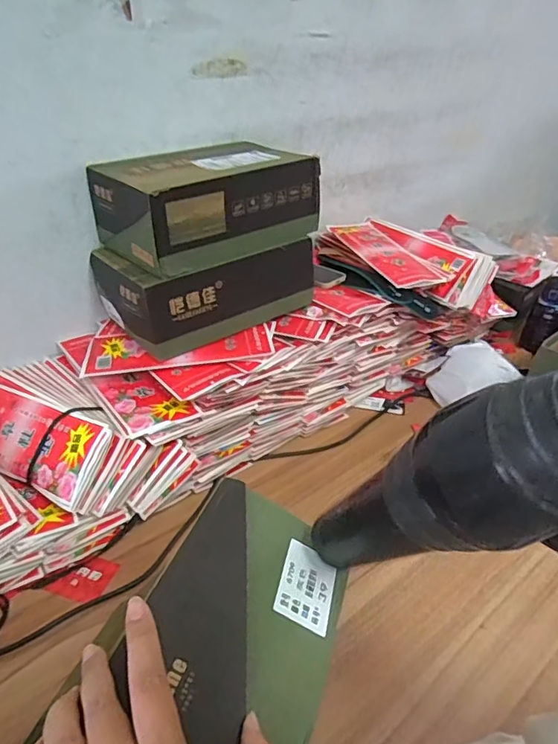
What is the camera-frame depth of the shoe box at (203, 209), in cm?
84.3
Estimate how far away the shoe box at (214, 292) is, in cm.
89.3
